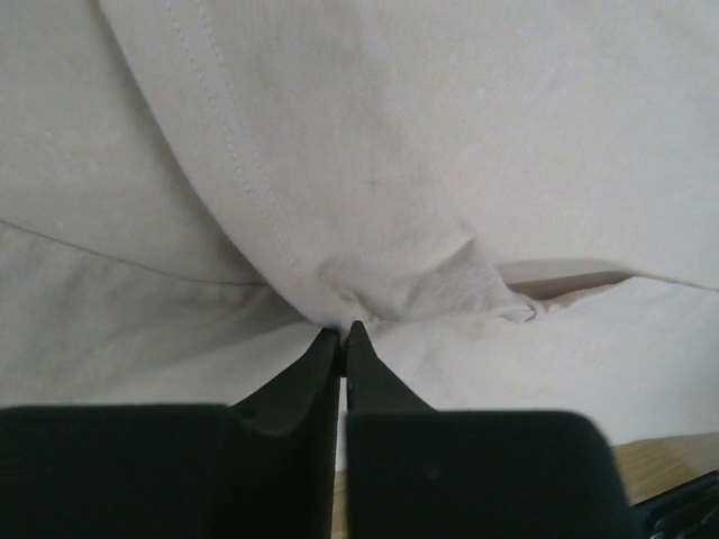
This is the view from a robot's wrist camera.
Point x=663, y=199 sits 22 cm from the camera.
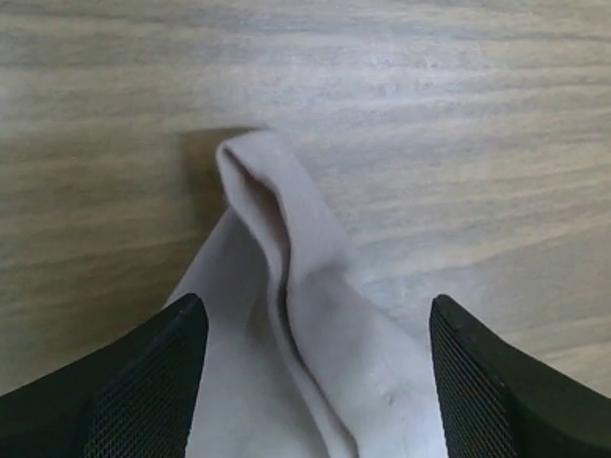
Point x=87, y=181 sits 14 cm from the camera.
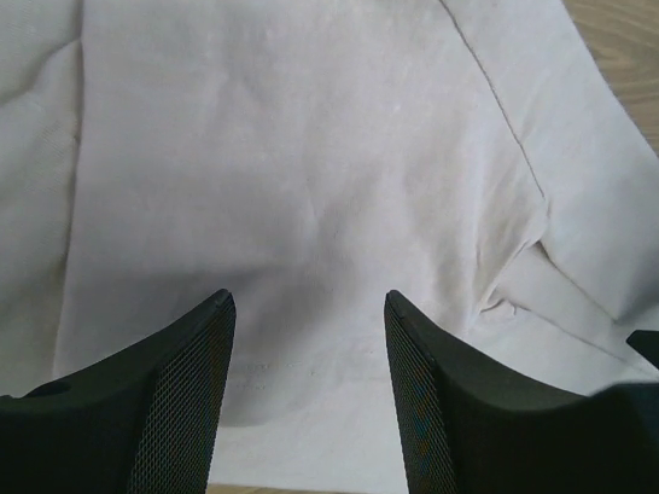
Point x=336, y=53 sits 16 cm from the camera.
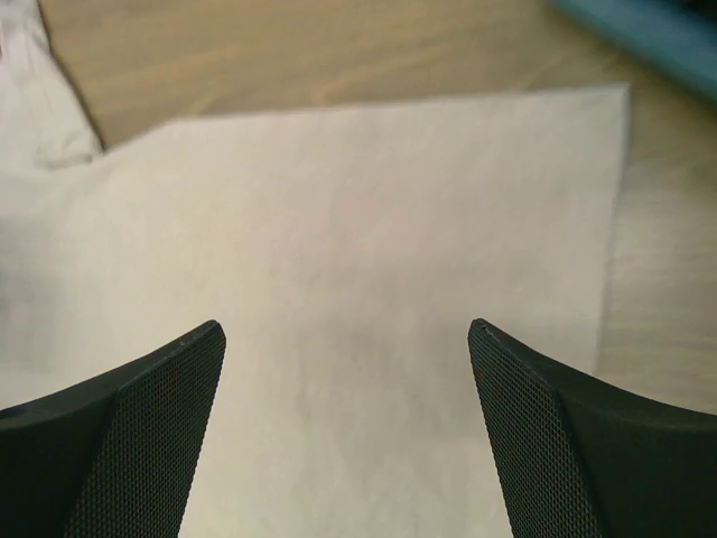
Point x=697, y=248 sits 23 cm from the camera.
